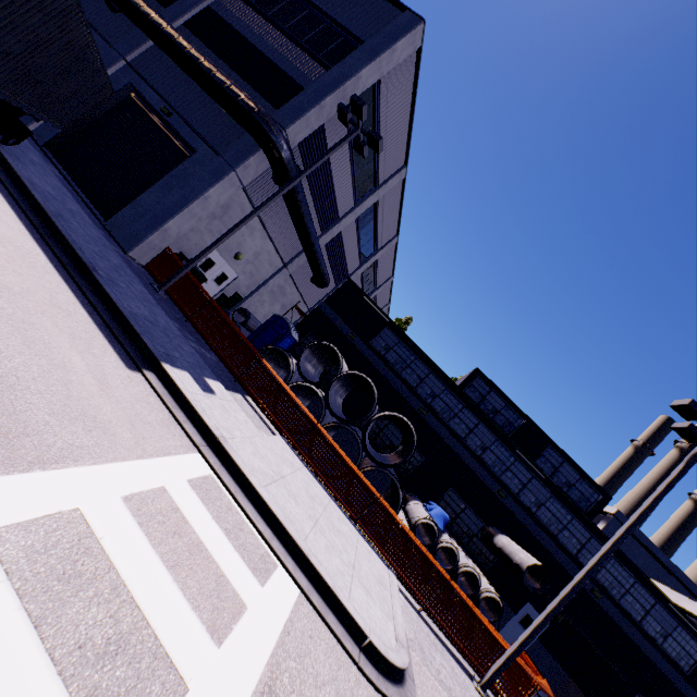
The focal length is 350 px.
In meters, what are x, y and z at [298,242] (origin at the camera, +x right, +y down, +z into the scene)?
(-2.89, -6.20, 20.36)

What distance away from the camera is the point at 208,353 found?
12047 mm

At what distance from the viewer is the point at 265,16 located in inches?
600

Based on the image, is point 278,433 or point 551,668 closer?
point 278,433

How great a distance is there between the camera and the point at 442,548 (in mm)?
15047

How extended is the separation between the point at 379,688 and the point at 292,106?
1716 centimetres

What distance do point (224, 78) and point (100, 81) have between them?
403 cm

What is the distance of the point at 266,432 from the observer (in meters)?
10.6

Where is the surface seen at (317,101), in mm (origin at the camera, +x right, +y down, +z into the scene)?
(-1218, -9683, 13680)

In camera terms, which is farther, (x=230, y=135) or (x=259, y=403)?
(x=230, y=135)

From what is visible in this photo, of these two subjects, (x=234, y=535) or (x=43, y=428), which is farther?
(x=234, y=535)

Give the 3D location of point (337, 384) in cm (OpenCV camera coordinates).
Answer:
(-47, 151, 1447)

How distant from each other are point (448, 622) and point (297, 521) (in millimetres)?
6669

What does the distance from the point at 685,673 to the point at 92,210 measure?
1297 inches

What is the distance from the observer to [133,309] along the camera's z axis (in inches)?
323

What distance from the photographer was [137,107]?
1498 cm

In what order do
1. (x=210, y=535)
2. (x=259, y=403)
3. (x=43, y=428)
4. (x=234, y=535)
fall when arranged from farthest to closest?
(x=259, y=403) → (x=234, y=535) → (x=210, y=535) → (x=43, y=428)

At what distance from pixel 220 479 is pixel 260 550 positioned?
137 cm

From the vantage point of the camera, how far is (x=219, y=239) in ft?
42.3

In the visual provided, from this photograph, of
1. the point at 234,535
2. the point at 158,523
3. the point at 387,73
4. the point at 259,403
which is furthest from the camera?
the point at 387,73

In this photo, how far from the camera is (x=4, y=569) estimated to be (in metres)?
2.46

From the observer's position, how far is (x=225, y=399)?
9.12 metres

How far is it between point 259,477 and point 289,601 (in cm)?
237
